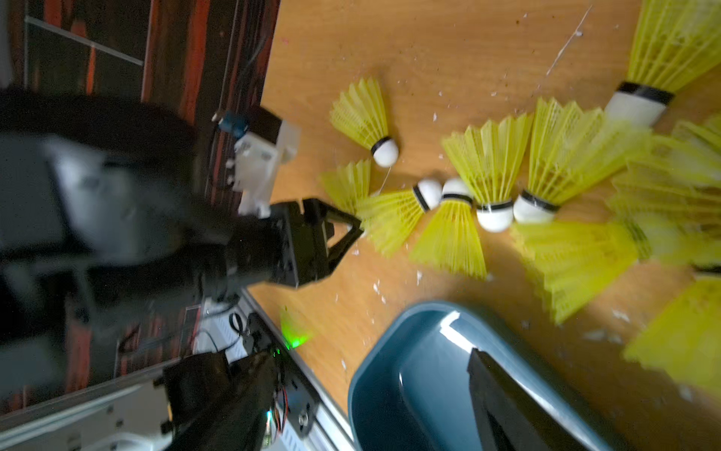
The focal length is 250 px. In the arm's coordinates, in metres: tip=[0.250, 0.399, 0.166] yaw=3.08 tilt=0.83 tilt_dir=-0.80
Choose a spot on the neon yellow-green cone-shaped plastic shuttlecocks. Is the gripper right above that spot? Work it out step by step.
Neon yellow-green cone-shaped plastic shuttlecocks: pixel (452, 234)
Spot straight below the gripper: (455, 311)
Offset right in the image ≈ -0.015 m
Offset up in the image ≈ 0.051 m
Image right, in the arm's axes = (cos(yaw), sin(yaw)) = (cos(3.08), sin(3.08)) = (-0.998, 0.062)
Image up, in the arm's axes = (-sin(yaw), cos(yaw)) = (-0.062, -0.998)
Move = offset right × image right + offset up × image up = -0.015 × (-0.998, 0.062) + 0.051 × (-0.062, -0.998) = (0.012, -0.052) m
Goal = tip + move = (0.250, 0.399) + (0.012, -0.052) = (0.262, 0.347) m
Distance to move = √(0.012² + (-0.052)²) = 0.053 m
Lined up (within 0.02 m)? 0.053 ≥ 0.02, so no
